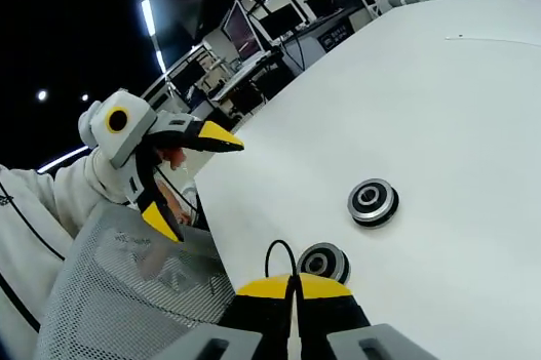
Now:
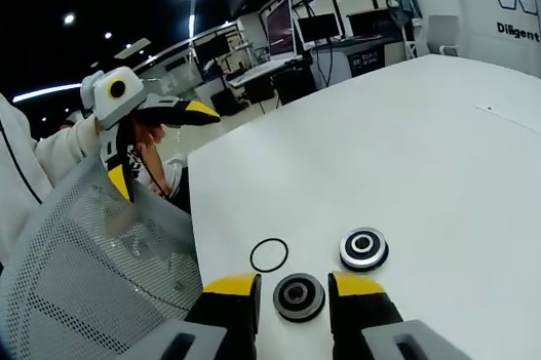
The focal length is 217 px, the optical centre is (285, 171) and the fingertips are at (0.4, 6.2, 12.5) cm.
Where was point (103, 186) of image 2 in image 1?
[125, 233]
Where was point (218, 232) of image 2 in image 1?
[238, 235]
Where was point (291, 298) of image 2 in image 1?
[312, 271]
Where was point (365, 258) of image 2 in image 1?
[375, 209]
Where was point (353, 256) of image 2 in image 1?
[363, 211]
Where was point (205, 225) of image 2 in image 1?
[225, 234]
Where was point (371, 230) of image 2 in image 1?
[374, 180]
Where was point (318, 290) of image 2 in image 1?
[338, 257]
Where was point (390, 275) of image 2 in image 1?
[407, 219]
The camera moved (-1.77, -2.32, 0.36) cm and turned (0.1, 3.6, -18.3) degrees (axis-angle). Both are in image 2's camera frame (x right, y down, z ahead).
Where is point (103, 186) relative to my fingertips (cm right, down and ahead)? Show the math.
Same point in image 1: (125, 233)
Lens distortion: too large to triangulate
Depth by eye ≈ 21.0 cm
Right of the camera ≈ -24.0 cm
Down from the camera ≈ 1.9 cm
Offset = (right, down, depth) − fingertips = (-24.0, 1.9, 21.0) − (0.4, 6.2, 12.5) = (-24.4, -4.3, 8.5) cm
Between the fingers? no
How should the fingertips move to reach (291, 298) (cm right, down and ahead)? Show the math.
Same point in image 1: (312, 271)
Lens distortion: too large to triangulate
Depth by eye ≈ 15.4 cm
Right of the camera ≈ 0.4 cm
Down from the camera ≈ 10.3 cm
Offset = (right, down, depth) − fingertips = (0.4, 10.3, 15.4) − (0.4, 6.2, 12.5) = (0.0, 4.1, 2.9) cm
Between the fingers? no
